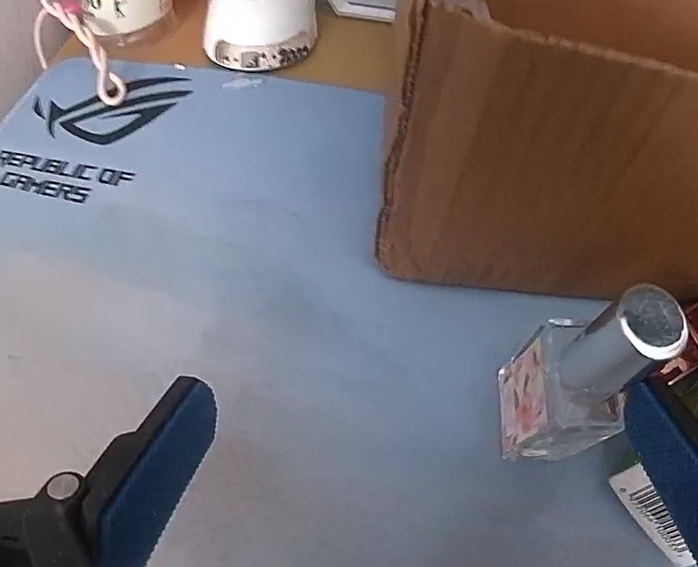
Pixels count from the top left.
1. Out of pixel (339, 126) and pixel (448, 332), which is closer in?
Pixel (448, 332)
2. Out of pixel (580, 455) and pixel (90, 37), which is closer in?
Pixel (580, 455)
3. Out of pixel (497, 168) and pixel (274, 444), which is closer in?
Pixel (497, 168)
4. Work out how far pixel (242, 507) is from the camera's viewpoint. [mm]
~131mm
5. How far do you reckon pixel (497, 168) is from pixel (339, 126) (mm)?
~114mm
